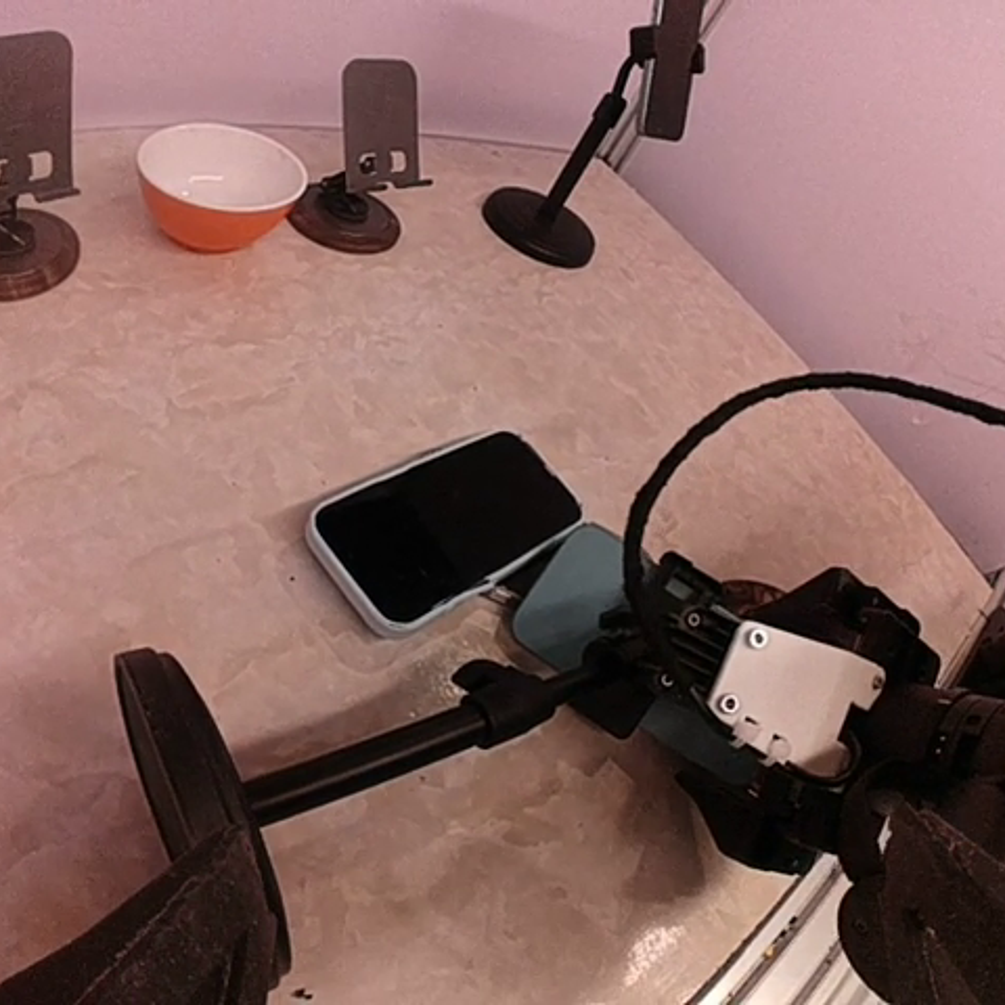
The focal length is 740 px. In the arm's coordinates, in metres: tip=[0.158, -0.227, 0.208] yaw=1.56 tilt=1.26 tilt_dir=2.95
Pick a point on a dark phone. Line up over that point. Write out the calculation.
Dark phone: at (430, 532)
Spot straight below the gripper: (313, 979)
Gap right in the image ≈ 0.020 m
Gap up in the image ≈ 0.207 m
Image right, in the arm's axes = (cos(yaw), sin(yaw)) = (cos(1.56), sin(1.56)) = (0.011, 1.000)
Image up, in the arm's axes = (-sin(yaw), cos(yaw)) = (-1.000, 0.011)
Move = gap right · image right + gap up · image up = 0.020 · (0.011, 1.000) + 0.207 · (-1.000, 0.011) = (-0.207, 0.022) m
New position = tip + move = (0.158, -0.227) + (-0.207, 0.022) = (-0.049, -0.205) m
Distance to move = √((-0.207)² + 0.022²) = 0.208 m
Lined up before the move (within 0.02 m)? 0.208 ≥ 0.02, so no
